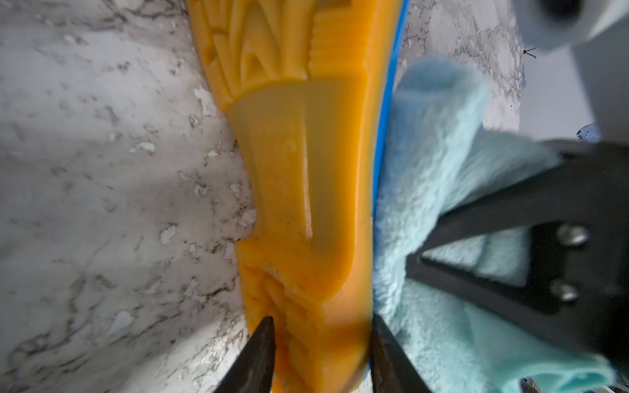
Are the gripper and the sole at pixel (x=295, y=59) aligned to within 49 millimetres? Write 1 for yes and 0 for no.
0
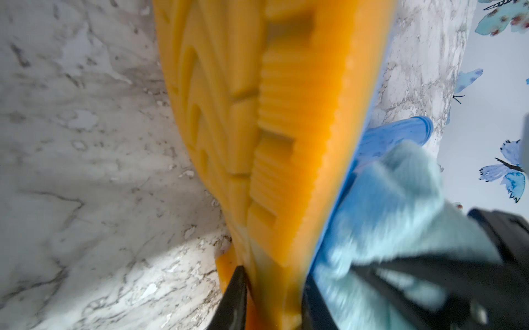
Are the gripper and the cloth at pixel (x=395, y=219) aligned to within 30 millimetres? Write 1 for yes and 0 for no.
0
